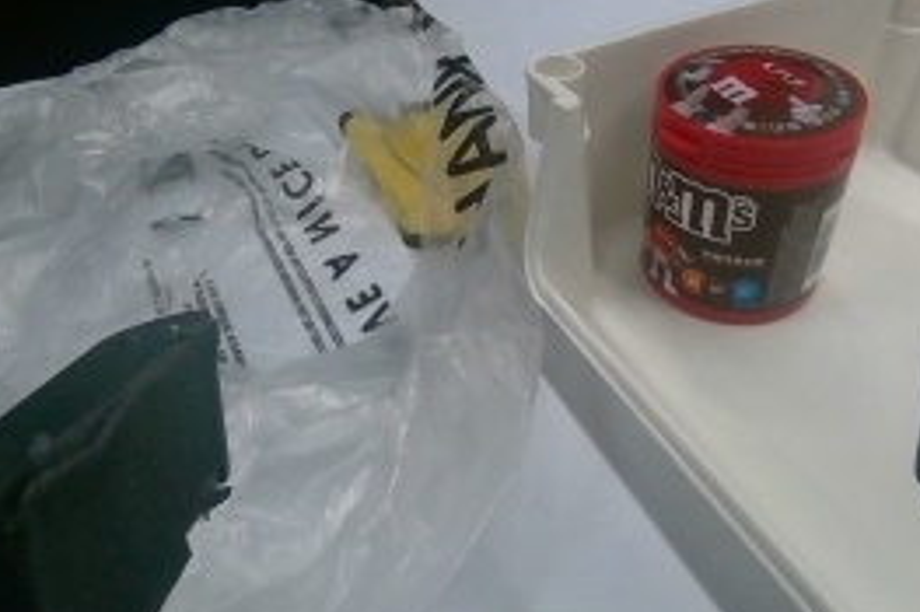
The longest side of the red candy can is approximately 3.6in.
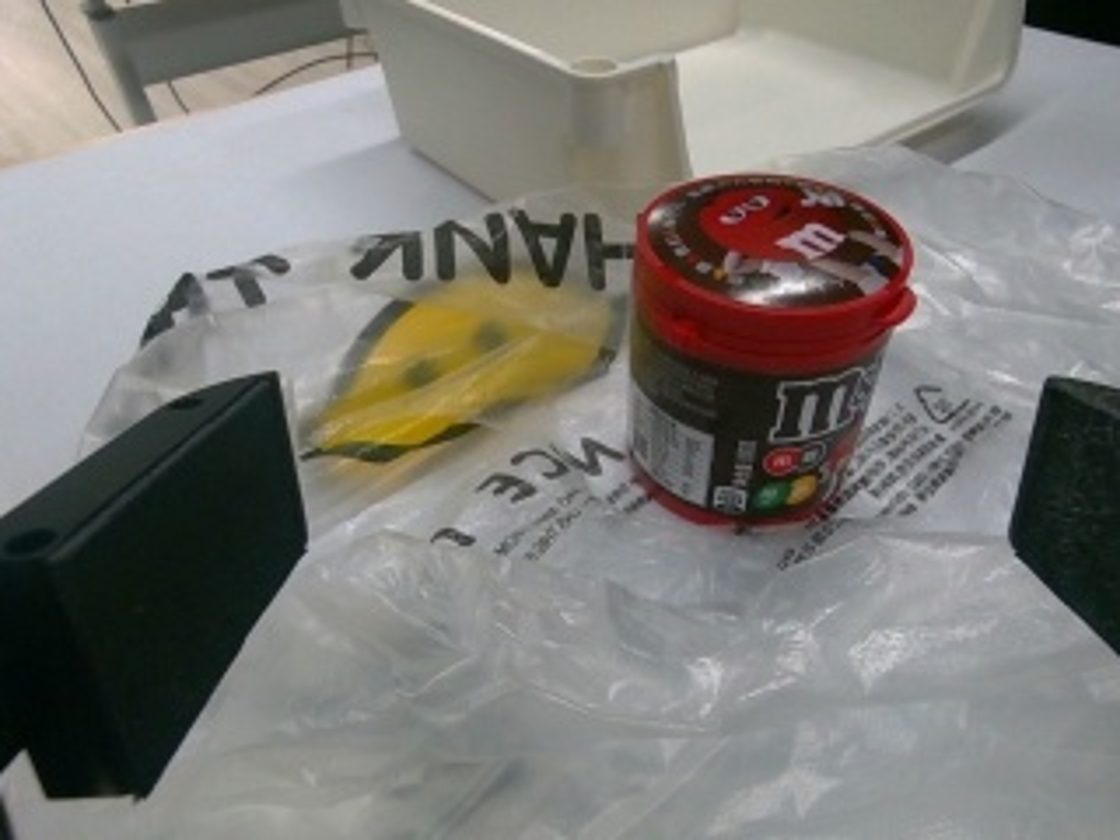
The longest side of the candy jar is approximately 3.5in.
